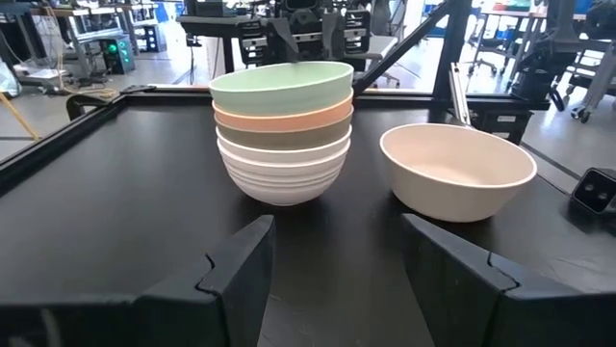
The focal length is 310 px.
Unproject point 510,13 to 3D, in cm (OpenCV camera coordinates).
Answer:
(289.0, -234.2, 444.3)

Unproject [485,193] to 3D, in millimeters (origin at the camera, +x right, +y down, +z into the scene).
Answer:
(171, 16, 302)

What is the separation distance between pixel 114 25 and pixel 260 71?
5.756 metres

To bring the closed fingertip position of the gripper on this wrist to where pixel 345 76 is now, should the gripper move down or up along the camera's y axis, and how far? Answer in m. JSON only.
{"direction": "up", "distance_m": 0.115}

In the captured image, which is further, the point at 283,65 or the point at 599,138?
the point at 599,138

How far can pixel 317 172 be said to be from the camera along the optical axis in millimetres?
329

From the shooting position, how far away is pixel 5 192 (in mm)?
382

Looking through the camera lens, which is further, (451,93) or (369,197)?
(451,93)

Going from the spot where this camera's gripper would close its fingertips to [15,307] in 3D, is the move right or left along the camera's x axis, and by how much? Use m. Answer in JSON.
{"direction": "left", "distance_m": 0.043}

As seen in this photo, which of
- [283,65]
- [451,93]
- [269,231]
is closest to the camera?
[269,231]

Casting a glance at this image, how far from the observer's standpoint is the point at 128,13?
487.6 cm

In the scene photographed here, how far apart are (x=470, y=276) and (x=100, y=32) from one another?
5.741m

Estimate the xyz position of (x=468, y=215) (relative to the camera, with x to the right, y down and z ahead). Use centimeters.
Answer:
(17.1, 4.2, 33.5)

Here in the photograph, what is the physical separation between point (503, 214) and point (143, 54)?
6.399 meters

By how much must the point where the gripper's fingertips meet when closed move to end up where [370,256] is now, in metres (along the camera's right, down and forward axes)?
(0.049, 0.061, 0.201)

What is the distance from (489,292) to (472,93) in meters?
0.885

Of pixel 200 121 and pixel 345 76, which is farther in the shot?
pixel 200 121

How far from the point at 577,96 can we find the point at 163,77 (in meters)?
5.516

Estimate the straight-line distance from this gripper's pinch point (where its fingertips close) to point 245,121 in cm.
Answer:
20.7

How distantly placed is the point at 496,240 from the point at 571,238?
89mm

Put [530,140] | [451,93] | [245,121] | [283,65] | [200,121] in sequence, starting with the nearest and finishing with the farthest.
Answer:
[245,121], [283,65], [200,121], [451,93], [530,140]

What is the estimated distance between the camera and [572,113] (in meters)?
3.513

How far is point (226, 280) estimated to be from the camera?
63 mm

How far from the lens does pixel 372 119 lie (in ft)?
2.164

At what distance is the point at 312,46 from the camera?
0.438 metres

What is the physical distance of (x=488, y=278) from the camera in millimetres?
63

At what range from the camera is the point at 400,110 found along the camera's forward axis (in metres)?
0.720
